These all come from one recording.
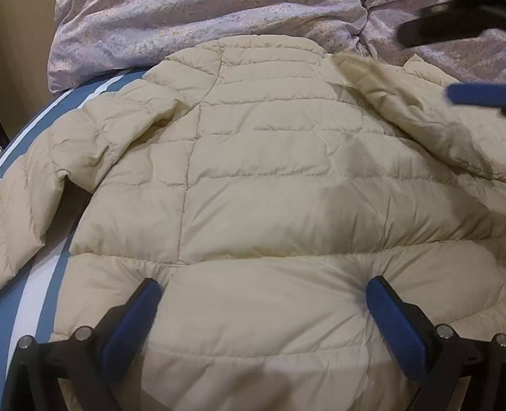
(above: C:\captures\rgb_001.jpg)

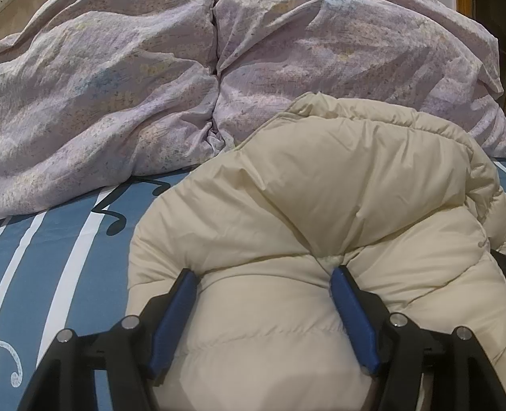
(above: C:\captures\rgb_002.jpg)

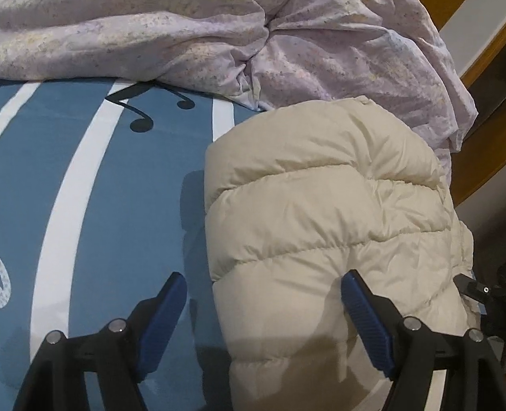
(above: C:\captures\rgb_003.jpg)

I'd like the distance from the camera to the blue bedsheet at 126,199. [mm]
About 171 mm.

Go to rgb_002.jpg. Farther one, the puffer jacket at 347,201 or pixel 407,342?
The puffer jacket at 347,201, I'd say.

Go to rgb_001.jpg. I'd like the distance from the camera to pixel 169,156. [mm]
Around 148 mm.

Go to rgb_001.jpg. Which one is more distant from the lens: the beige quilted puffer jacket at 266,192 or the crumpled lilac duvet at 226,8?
The crumpled lilac duvet.

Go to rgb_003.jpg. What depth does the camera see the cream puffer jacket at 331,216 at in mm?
Close to 119 mm.

